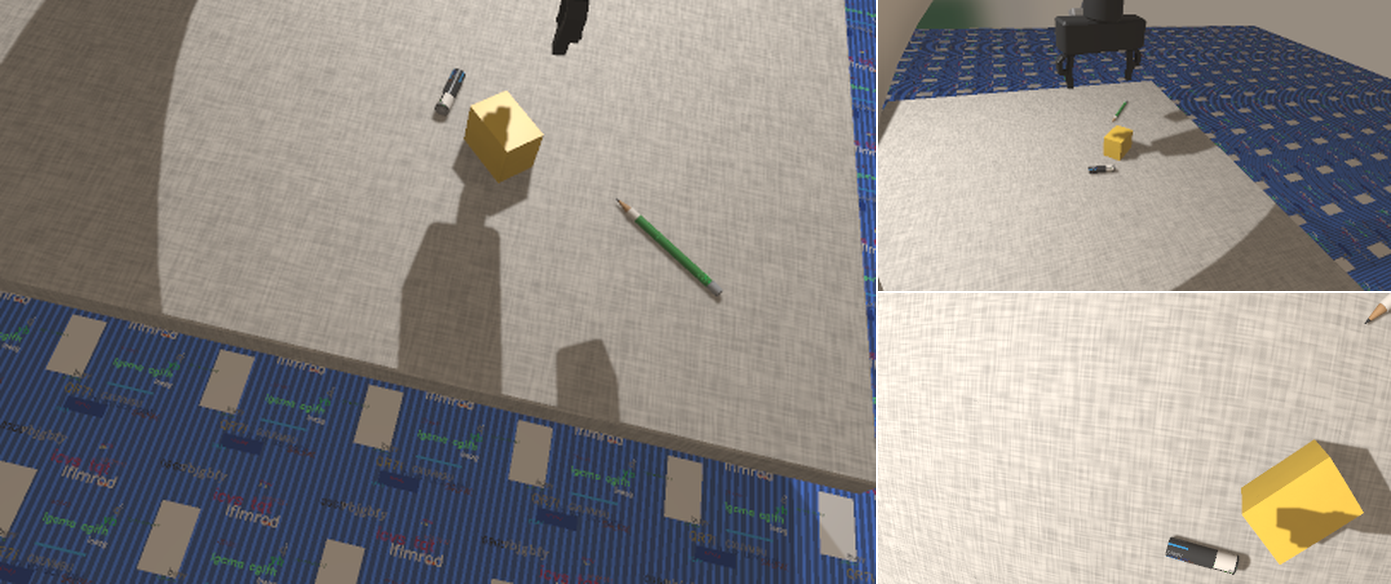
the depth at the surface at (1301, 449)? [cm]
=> 22.8 cm.
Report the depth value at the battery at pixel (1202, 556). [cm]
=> 25.0 cm.
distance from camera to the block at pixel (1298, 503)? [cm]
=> 19.4 cm.
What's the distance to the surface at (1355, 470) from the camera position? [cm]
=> 22.4 cm.
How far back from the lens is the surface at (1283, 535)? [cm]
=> 20.0 cm.
